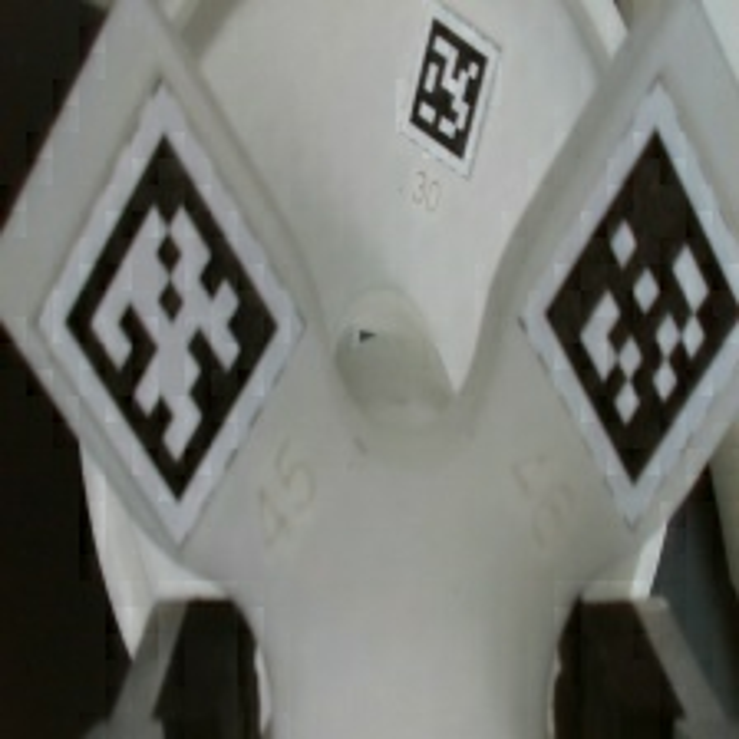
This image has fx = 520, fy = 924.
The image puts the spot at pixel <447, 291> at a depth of 18 centimeters.
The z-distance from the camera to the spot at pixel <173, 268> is 6 centimeters.
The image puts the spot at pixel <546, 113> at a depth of 18 centimeters.
